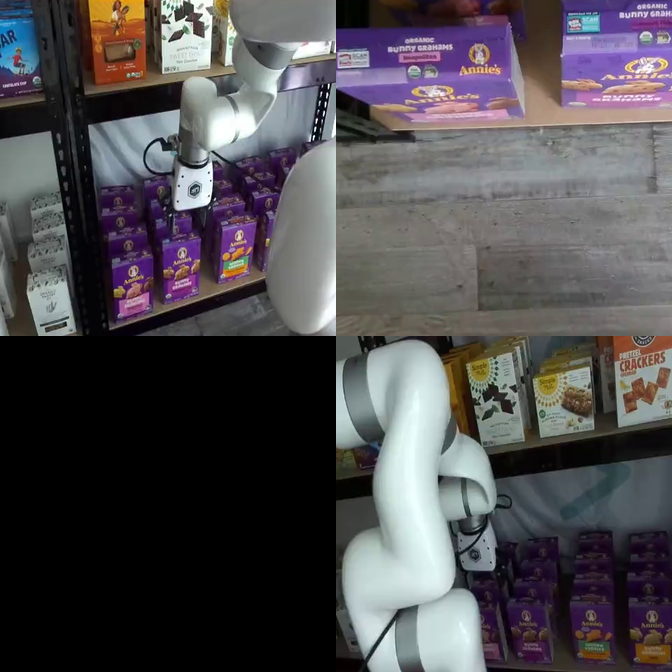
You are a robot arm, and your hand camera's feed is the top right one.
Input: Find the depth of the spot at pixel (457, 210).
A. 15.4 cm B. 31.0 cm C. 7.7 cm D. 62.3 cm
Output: D.
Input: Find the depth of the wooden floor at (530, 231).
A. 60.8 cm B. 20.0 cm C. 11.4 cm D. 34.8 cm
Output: A.
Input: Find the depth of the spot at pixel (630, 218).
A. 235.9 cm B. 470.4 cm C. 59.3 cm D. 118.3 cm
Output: C.
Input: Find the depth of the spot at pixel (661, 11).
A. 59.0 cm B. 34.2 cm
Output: B.
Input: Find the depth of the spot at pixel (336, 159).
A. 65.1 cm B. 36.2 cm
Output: A.
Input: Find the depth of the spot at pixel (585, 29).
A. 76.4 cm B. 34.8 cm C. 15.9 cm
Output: B.
